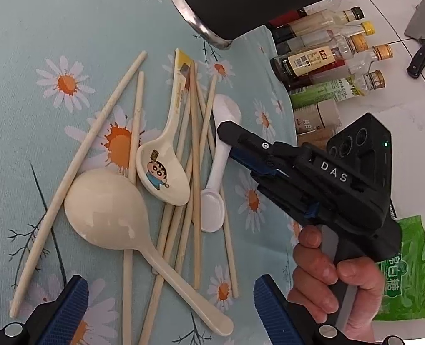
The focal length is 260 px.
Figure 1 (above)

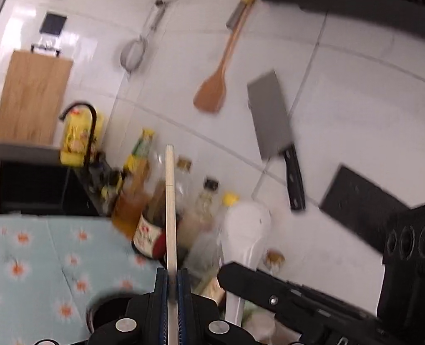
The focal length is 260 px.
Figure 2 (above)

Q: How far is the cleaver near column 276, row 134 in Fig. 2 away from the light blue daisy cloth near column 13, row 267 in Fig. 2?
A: 57.8 centimetres.
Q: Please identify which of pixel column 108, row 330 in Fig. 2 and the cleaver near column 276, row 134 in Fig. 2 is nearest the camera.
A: Pixel column 108, row 330 in Fig. 2.
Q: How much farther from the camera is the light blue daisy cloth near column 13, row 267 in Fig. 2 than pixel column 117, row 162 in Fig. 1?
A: 21.6 centimetres.
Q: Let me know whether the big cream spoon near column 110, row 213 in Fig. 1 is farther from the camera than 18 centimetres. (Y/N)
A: N.
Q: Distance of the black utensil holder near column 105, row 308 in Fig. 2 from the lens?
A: 22.8 centimetres.
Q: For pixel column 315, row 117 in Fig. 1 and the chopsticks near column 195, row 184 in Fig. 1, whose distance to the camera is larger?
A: Pixel column 315, row 117 in Fig. 1.
